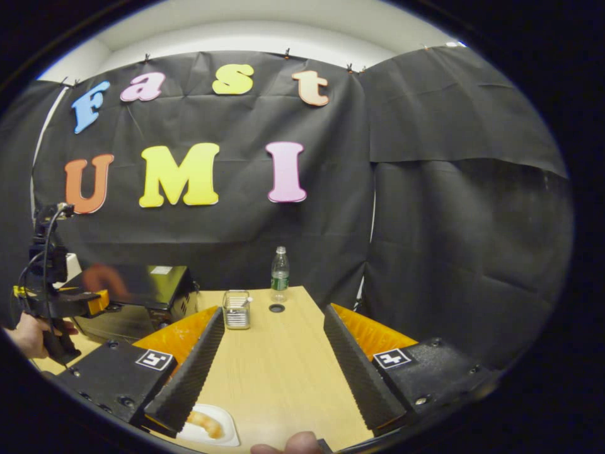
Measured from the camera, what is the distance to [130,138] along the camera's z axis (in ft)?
1.843

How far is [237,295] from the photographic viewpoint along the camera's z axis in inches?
22.17

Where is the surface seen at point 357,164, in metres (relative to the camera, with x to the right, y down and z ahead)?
(0.297, -0.367, 0.982)

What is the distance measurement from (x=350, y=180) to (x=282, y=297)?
2.316 feet

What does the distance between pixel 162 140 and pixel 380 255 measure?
1.211 metres

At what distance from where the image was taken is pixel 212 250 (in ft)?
2.577

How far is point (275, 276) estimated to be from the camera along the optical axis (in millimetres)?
683

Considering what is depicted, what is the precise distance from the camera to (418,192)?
0.769 m

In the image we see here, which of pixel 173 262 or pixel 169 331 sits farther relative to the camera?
pixel 173 262

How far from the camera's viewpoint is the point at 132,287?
1.041 feet

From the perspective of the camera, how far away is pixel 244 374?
32.8cm

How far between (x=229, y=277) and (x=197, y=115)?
2.841 ft

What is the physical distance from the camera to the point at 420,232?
2.503ft

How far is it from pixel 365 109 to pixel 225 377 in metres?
1.450

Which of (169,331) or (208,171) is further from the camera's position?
(208,171)

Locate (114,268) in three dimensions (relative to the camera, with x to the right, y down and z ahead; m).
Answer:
(-0.536, 0.138, 0.378)

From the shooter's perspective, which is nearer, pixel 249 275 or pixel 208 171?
pixel 208 171

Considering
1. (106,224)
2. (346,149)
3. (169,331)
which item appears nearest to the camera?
(169,331)

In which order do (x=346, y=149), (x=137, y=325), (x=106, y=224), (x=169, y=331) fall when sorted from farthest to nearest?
(x=346, y=149) > (x=106, y=224) > (x=137, y=325) > (x=169, y=331)

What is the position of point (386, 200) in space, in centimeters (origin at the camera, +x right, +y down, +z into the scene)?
(42.6, -15.1, 94.4)

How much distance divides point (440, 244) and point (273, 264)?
660mm

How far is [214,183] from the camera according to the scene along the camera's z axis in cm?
77.1

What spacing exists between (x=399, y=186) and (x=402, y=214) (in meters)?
0.148
